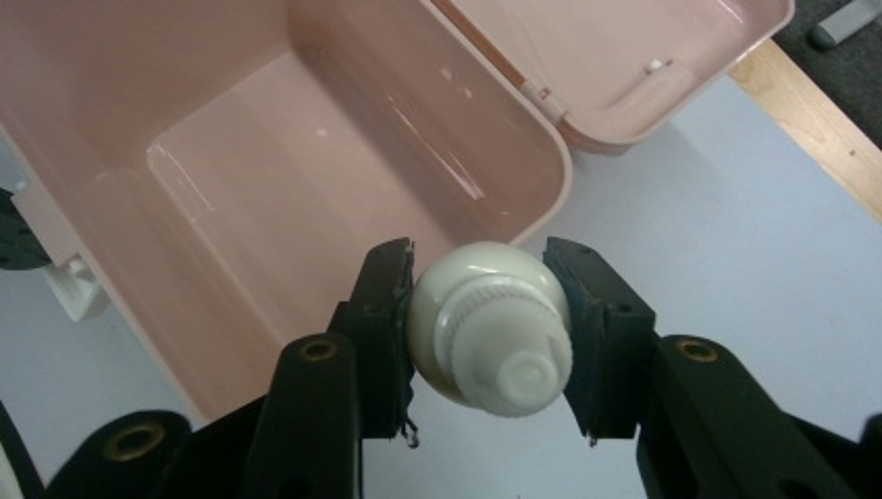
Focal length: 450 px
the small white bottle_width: 2.8 cm
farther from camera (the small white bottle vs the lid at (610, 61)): the lid
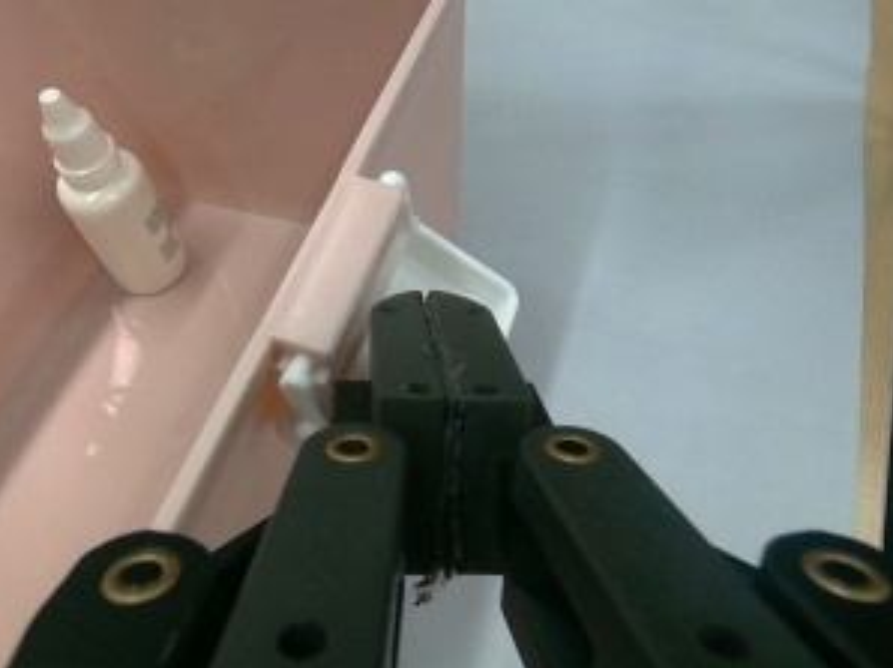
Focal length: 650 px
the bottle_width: 2.8 cm
